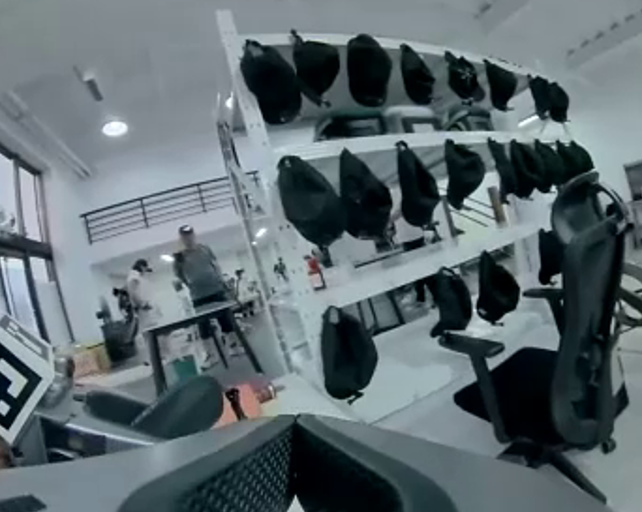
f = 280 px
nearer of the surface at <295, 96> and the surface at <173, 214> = the surface at <295, 96>
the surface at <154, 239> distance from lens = 5.12 m
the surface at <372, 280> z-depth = 0.81 m
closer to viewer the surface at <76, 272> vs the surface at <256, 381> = the surface at <256, 381>
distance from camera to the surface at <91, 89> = 3.21 m
